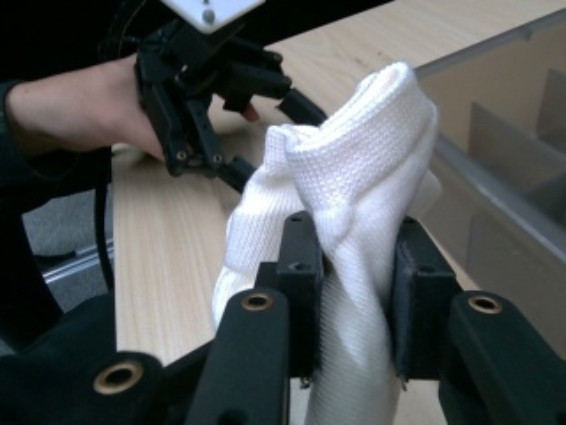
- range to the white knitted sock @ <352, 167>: 3.4 inches
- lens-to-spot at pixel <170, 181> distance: 12.7 inches
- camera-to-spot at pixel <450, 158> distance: 5.9 inches
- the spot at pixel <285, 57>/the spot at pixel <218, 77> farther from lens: the spot at pixel <285, 57>
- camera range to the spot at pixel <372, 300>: 3.2 inches
